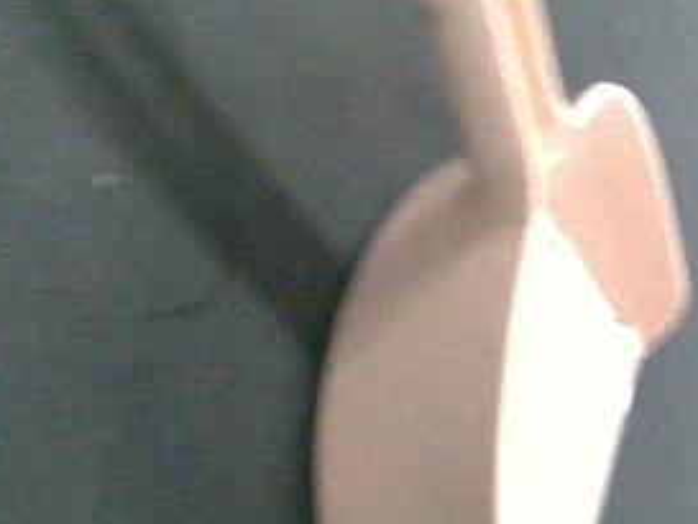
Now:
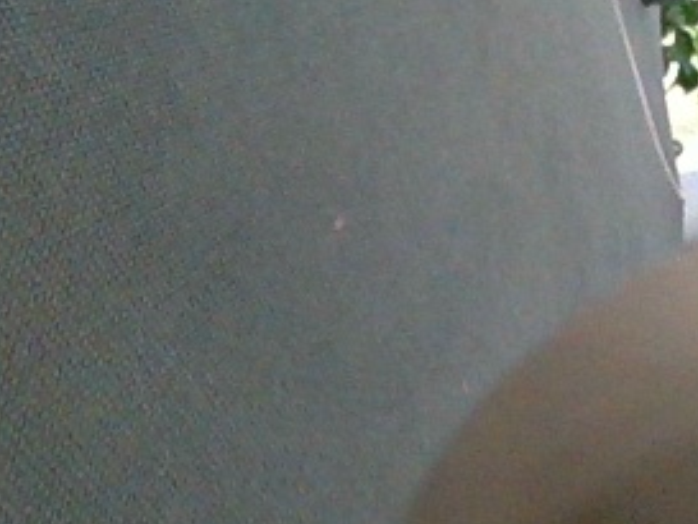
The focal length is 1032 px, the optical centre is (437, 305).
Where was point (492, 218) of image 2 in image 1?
[653, 15]
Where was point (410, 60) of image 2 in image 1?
out of view
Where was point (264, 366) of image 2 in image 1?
out of view
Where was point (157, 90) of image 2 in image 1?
out of view
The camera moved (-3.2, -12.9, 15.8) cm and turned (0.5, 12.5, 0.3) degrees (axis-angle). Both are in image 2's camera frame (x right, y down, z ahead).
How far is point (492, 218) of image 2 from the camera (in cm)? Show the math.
Match in image 1: (653, 15)
Lens distortion: small
Without the rotation = (653, 15) rotated by (-0.5, -12.5, -0.3) degrees = (423, 30)
Disparity in y = 30 - 218 = -188 px
Pixels from centre = 30 - 305 = -275 px
Depth = (focal length * move down - pixels from centre * move ahead) / disparity = (1032 * (-12.9) - (-275) * 15.8) / (-188) = (-13312.8 - (-4345)) / (-188) = -8967.8 / (-188) = 47.7 cm
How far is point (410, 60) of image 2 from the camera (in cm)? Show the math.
Match in image 1: out of view, so can't triangulate
Depth ~ 40.0 cm
